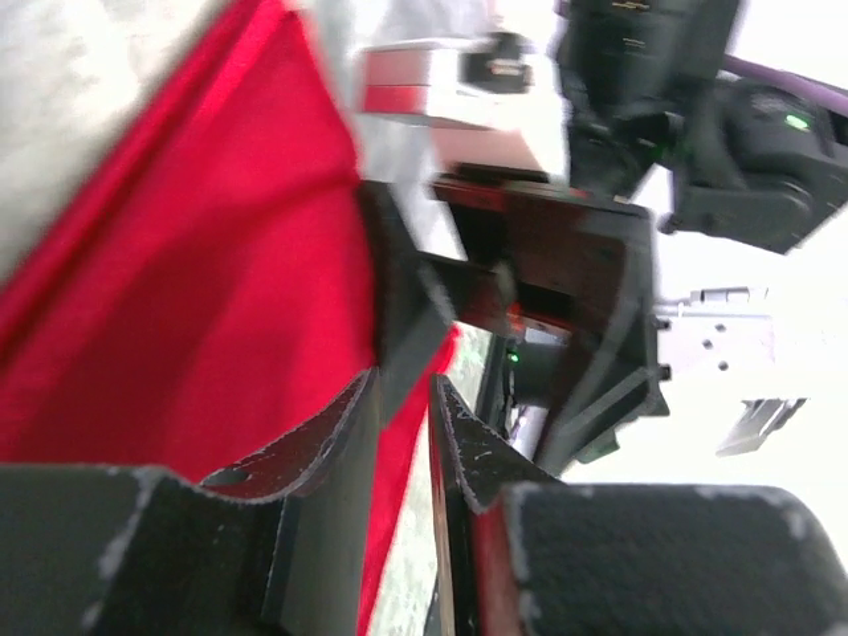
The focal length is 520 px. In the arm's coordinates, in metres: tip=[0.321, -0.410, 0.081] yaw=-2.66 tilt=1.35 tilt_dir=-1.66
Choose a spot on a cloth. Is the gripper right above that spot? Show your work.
Cloth: at (190, 312)
Where the gripper would land: (231, 377)
Gap right in the image ≈ -0.020 m
Gap up in the image ≈ 0.020 m
Image right, in the arm's axes = (cos(yaw), sin(yaw)) = (cos(-2.66), sin(-2.66)) = (-0.886, -0.463)
Image up, in the arm's axes = (-sin(yaw), cos(yaw)) = (0.463, -0.886)
Move = gap right × image right + gap up × image up = -0.020 × (-0.886, -0.463) + 0.020 × (0.463, -0.886) = (0.027, -0.008) m
Target = tip + move = (0.321, -0.410) + (0.027, -0.008) = (0.348, -0.418) m
Length of the move = √(0.027² + (-0.008)²) = 0.028 m
Lined up (within 0.02 m)? 0.028 ≥ 0.02, so no
